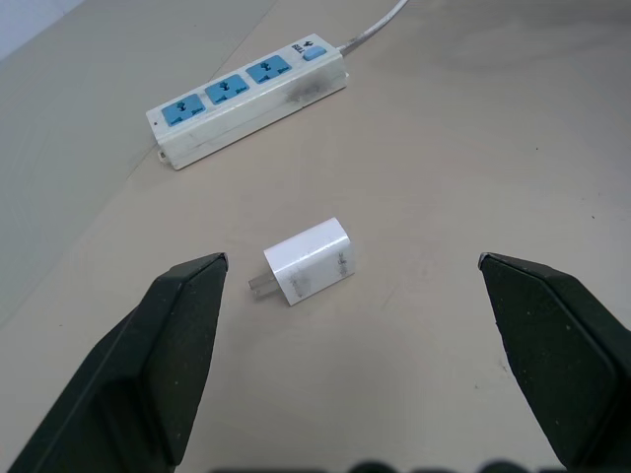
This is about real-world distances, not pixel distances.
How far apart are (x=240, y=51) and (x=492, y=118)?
0.28 metres

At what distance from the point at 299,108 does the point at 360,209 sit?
12.8 centimetres

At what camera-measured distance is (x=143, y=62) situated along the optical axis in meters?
0.45

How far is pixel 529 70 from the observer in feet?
1.03

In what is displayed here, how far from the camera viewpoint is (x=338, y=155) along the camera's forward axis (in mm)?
302

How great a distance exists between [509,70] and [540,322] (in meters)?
0.31

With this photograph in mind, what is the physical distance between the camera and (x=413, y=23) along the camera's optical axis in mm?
385

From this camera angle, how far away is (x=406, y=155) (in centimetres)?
28.8

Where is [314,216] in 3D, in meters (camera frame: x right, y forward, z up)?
(-0.001, 0.273, 0.015)

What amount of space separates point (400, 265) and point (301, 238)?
6.5 cm

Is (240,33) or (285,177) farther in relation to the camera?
(240,33)

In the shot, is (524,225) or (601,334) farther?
(524,225)

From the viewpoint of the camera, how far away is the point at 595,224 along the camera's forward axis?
0.743ft

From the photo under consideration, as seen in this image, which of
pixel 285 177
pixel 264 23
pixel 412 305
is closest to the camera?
pixel 412 305

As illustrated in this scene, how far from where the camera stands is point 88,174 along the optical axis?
0.35 meters

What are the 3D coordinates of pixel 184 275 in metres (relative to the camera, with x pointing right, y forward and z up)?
(-0.026, 0.078, -0.008)

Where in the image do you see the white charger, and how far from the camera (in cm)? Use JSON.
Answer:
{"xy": [311, 261], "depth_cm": 21.3}

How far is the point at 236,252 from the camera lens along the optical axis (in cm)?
26.7
